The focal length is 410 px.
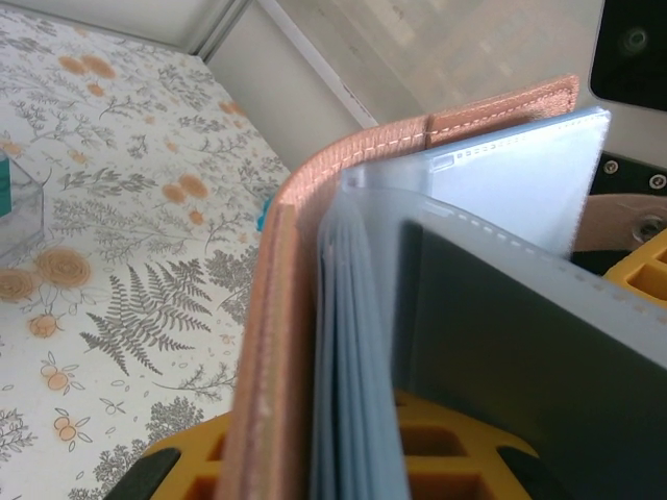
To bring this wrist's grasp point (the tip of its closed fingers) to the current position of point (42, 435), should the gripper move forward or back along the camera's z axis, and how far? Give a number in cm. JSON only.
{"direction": "forward", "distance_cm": 16.9}

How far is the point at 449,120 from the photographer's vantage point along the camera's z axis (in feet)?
0.293

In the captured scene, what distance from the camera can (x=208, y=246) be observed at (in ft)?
1.583

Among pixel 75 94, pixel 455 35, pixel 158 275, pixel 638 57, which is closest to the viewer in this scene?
pixel 638 57

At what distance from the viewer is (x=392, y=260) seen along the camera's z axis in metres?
0.080

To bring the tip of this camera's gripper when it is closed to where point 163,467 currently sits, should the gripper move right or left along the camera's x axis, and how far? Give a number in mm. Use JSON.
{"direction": "left", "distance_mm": 26}

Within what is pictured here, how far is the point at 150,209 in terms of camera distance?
1.477ft

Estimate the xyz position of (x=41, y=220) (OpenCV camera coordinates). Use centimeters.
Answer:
(-24.7, -2.6, 34.9)

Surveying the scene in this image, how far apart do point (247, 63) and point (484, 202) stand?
33.97 inches

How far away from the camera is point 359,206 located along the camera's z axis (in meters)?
0.077

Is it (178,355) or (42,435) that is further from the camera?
(178,355)

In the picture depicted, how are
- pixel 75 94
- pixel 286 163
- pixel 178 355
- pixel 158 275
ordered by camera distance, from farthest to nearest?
pixel 286 163 → pixel 75 94 → pixel 158 275 → pixel 178 355

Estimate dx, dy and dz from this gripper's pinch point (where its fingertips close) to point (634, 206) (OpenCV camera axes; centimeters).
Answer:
(10.8, -5.1, 5.2)

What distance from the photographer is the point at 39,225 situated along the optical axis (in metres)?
0.345

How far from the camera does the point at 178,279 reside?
1.377 ft

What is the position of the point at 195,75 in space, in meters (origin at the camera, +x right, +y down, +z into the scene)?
(-0.235, -0.307, 0.716)

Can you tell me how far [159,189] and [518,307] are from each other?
48.0 cm

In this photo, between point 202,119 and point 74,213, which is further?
point 202,119

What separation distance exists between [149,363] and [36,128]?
0.263m

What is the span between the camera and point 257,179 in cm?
65.5

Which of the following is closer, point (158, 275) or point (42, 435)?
point (42, 435)

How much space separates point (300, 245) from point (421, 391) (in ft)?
0.145

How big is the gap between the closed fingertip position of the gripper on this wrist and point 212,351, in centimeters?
33.0

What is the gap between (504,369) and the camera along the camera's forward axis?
0.231 ft

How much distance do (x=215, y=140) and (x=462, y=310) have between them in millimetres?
623

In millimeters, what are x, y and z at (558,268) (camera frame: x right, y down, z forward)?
(35, 3, 63)
